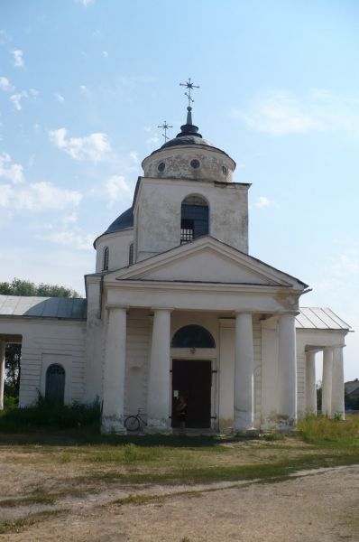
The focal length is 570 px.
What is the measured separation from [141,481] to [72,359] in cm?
1509

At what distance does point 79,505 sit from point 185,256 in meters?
11.3

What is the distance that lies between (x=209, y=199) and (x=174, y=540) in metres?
16.6

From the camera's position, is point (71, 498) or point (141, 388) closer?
point (71, 498)

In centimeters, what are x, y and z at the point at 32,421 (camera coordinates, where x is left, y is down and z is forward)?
(504, 513, 1961)

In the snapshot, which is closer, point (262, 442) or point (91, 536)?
point (91, 536)

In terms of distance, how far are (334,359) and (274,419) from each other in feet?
22.7

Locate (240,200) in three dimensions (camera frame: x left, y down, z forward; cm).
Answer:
(-233, -271, 2197)

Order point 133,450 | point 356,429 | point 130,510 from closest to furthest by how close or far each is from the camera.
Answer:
1. point 130,510
2. point 133,450
3. point 356,429

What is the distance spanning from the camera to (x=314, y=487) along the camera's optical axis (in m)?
9.34

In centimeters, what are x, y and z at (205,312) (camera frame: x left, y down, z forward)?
(-87, 138, 1933)

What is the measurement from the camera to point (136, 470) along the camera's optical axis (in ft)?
35.3

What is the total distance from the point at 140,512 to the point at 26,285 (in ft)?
153

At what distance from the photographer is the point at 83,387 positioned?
934 inches

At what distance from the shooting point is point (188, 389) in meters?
20.1

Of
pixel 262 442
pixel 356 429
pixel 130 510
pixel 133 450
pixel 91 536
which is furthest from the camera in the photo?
pixel 356 429

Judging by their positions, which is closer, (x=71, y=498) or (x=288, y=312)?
(x=71, y=498)

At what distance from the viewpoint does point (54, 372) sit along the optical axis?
2408 centimetres

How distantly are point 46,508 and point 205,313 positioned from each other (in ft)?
42.3

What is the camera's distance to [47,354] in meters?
24.1

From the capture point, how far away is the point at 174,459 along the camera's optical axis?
1227cm

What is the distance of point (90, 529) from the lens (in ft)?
21.4

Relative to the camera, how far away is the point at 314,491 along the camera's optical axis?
8969mm
